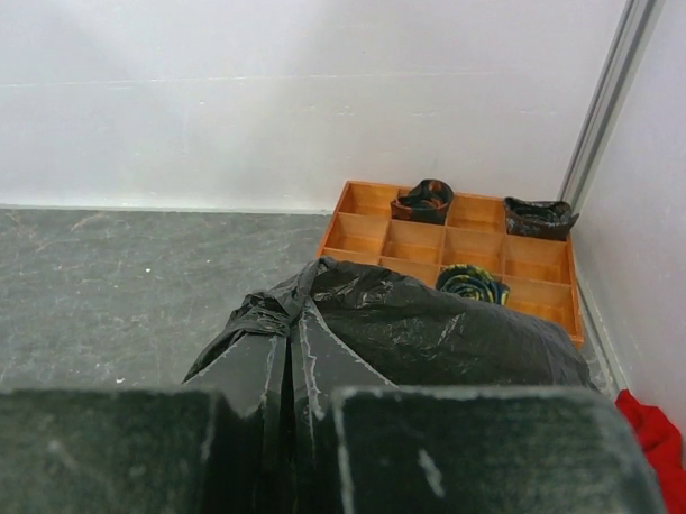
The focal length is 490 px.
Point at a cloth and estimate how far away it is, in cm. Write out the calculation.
Pixel: (467, 281)
Opposite edges: (441, 273), (508, 292)
Span in the image = sqrt((508 - 441)**2 + (292 - 273)**2) = 70 px
Physical span ~ 8.5 cm
Depth = focal length * physical span / span in the image = 490 * 8.5 / 70 = 59.5 cm
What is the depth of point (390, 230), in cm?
74.4
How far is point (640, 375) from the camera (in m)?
0.572
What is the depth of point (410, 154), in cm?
77.4
